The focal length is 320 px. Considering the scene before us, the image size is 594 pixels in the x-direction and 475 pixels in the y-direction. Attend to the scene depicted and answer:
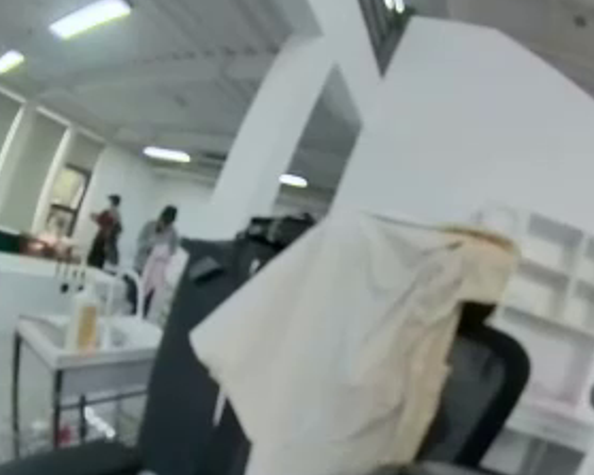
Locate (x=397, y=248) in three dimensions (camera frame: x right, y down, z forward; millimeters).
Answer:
(172, 15, 543)

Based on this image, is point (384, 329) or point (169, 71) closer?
point (384, 329)

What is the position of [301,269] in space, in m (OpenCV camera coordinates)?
(0.006, 0.055, 0.571)

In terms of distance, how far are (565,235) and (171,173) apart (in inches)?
248.46

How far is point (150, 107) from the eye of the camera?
15.329 feet

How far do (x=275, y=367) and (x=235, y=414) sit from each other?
12.6cm

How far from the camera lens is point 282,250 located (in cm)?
112.7

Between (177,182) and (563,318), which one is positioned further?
(177,182)

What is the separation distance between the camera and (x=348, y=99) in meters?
2.394

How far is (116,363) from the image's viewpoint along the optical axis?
49.35 inches

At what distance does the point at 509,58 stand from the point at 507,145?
94.1 cm

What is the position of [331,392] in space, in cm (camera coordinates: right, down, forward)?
(4.4, 23.7, 45.6)

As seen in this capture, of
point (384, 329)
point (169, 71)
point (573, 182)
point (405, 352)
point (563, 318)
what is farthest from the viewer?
point (169, 71)

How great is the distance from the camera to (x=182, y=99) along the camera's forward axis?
409.6cm

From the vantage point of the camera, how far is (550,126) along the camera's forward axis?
2.038 m

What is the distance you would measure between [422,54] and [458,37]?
40.1cm

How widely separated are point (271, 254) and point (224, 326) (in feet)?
1.785

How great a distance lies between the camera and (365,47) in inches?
91.31

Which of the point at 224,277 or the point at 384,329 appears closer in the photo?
the point at 384,329

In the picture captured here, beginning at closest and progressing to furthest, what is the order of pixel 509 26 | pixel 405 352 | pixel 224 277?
1. pixel 405 352
2. pixel 224 277
3. pixel 509 26

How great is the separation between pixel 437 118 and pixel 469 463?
260.4cm

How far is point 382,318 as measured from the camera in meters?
0.470

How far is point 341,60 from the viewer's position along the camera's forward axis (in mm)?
2093
